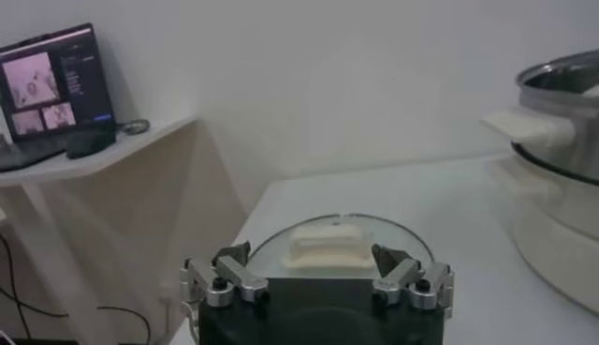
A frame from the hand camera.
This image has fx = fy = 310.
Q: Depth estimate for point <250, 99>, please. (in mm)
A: 735 mm
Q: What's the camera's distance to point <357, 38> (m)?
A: 0.634 m
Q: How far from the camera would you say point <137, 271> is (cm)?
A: 105.1 cm
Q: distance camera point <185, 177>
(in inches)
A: 33.9 in
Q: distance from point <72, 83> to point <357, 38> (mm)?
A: 722 mm
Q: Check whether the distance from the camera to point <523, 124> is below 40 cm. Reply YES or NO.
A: YES
